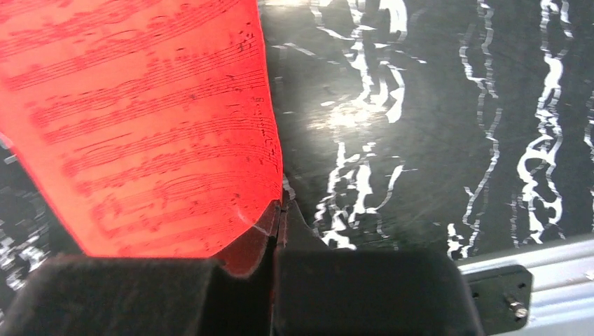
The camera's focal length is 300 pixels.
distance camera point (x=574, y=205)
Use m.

Close to 0.235m.

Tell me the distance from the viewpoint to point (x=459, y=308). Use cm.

It's roughly 3.0cm from the lens.

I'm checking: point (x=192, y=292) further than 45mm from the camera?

no

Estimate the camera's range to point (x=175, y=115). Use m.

Estimated at 0.182m.

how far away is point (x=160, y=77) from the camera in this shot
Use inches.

6.8in.

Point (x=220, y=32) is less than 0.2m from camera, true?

yes

